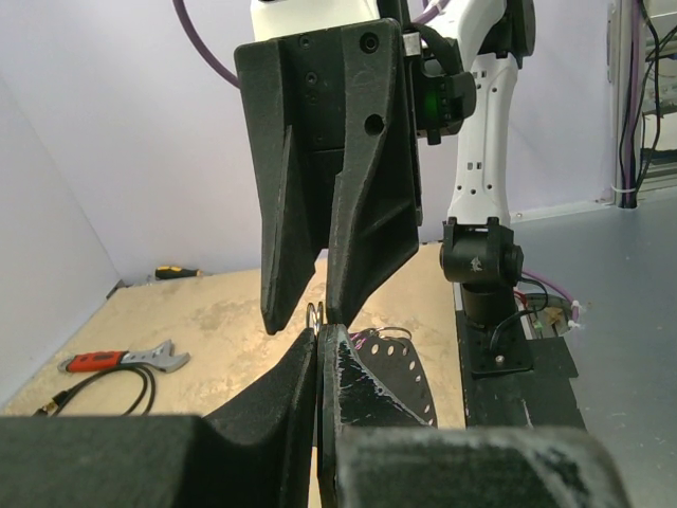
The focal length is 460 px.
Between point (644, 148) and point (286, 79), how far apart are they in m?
0.746

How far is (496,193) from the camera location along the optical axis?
49.4 cm

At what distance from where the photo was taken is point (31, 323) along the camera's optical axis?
0.821 meters

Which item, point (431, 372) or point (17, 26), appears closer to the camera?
point (431, 372)

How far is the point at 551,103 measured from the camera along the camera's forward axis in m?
0.706

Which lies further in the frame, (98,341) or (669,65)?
(669,65)

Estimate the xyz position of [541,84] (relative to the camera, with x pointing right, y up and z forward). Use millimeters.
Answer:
(314, 263, 694)

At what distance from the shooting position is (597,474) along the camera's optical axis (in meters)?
0.031

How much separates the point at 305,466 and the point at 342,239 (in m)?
0.095

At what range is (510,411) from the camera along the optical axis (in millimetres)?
465

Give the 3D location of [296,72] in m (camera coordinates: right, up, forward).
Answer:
(-0.018, 0.077, 0.195)

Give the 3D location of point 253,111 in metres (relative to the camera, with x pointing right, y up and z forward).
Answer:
(-0.036, 0.061, 0.195)

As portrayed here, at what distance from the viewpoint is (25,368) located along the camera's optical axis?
797 mm

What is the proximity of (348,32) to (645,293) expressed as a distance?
554 mm

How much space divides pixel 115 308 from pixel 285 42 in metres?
0.865

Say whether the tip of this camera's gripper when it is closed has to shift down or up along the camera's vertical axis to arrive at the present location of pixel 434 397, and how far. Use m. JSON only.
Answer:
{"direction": "down", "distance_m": 0.139}

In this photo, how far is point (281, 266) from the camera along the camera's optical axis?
17.5cm

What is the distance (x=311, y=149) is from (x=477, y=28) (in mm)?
309

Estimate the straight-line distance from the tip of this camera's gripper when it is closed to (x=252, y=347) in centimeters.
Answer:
56.4

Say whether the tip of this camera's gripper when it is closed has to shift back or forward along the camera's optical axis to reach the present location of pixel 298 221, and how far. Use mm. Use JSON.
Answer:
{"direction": "forward", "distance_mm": 44}

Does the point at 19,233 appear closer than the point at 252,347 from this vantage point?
No

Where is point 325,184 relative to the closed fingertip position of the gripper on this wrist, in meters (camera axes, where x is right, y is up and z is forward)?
(-0.002, 0.056, 0.055)

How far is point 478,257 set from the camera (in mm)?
500

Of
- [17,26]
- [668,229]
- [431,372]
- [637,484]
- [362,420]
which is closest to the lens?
[362,420]

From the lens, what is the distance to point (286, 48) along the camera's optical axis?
19.2 cm

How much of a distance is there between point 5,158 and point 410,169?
2.928ft

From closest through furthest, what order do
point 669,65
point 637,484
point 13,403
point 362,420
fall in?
point 362,420 → point 637,484 → point 13,403 → point 669,65
